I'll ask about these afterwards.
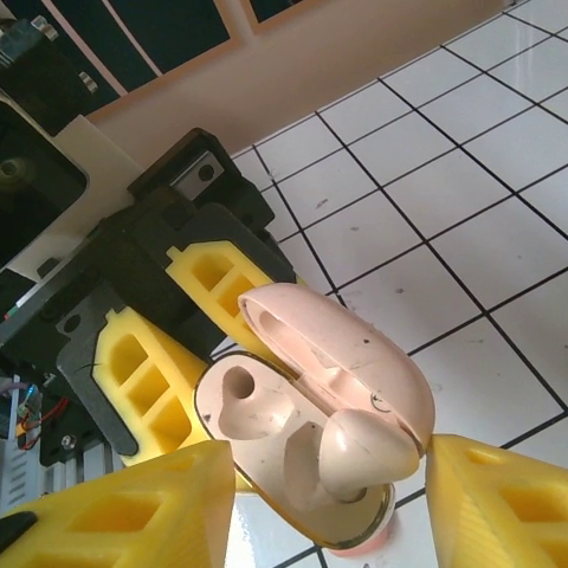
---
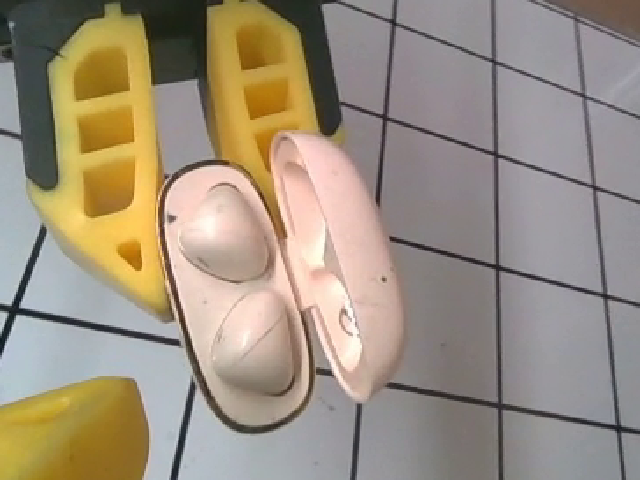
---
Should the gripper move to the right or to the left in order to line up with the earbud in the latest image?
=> Left.
